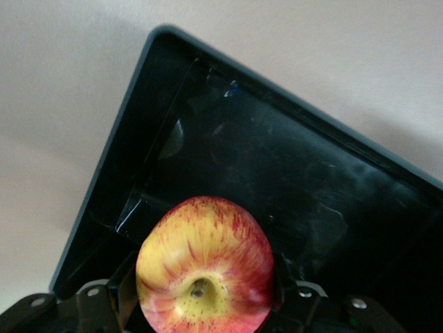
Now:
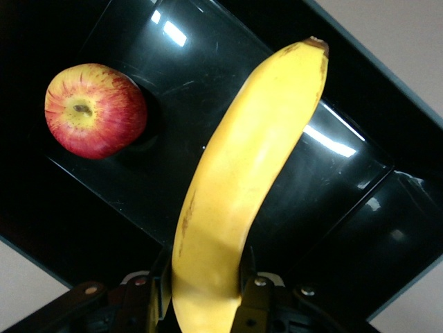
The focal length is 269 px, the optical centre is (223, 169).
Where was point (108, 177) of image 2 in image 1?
hidden
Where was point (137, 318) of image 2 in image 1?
on the gripper
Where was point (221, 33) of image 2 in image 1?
[272, 121]
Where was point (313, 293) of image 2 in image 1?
on the gripper
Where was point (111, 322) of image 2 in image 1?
on the gripper
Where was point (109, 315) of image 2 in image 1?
on the gripper
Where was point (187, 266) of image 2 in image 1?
out of view
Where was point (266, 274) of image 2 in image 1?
on the gripper
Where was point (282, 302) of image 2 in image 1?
on the gripper
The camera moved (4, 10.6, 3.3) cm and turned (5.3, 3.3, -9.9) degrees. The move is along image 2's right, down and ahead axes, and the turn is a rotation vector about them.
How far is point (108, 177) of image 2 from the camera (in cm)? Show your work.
Match in image 1: hidden, so can't triangulate
Depth by eye ≈ 27.5 cm
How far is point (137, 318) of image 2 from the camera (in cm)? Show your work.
Match in image 1: it moves with the camera, so can't triangulate
Depth by eye ≈ 8.8 cm
